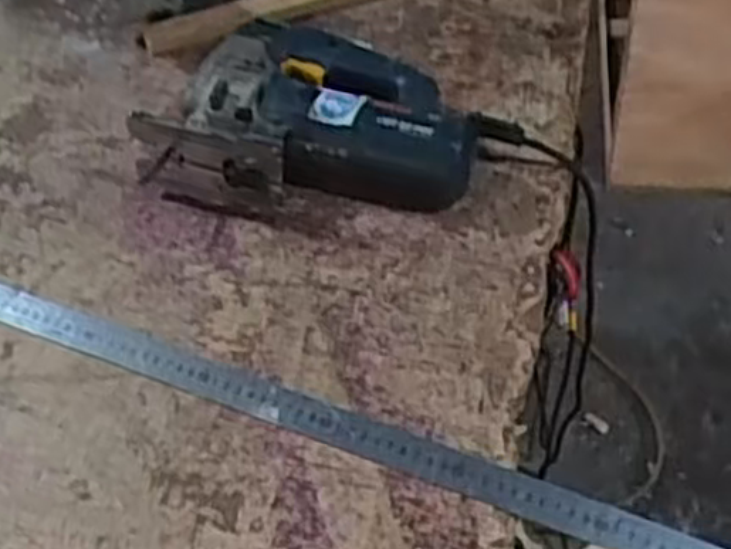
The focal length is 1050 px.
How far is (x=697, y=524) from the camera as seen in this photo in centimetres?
141.0

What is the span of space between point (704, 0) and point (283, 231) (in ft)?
3.00

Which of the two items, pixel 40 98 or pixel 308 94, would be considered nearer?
pixel 308 94

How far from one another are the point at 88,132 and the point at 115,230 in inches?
4.80

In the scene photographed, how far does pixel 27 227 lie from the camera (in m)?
0.84

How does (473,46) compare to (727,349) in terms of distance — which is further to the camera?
(727,349)

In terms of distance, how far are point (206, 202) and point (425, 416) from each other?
265mm

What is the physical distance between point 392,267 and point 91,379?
23.3 cm

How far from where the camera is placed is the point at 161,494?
0.69 meters

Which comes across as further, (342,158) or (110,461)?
(342,158)

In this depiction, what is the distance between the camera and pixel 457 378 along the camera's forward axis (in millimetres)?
726

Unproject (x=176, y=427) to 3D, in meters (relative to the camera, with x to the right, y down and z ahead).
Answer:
(-0.128, 0.104, 0.717)

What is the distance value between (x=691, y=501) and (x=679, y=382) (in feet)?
0.63

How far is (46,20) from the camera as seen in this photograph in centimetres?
101.8

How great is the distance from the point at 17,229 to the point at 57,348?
12.5 cm

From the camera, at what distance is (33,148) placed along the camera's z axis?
35.36 inches

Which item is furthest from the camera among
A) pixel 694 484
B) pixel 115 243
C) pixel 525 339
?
pixel 694 484

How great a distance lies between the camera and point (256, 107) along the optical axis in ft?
2.68

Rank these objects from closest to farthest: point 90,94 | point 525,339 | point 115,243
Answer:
point 525,339 < point 115,243 < point 90,94

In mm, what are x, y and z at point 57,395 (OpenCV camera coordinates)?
(-218, 85, 745)

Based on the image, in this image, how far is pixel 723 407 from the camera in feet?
4.97

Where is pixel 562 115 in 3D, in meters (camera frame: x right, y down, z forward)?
(0.165, -0.133, 0.877)

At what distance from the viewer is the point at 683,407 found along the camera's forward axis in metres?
1.52
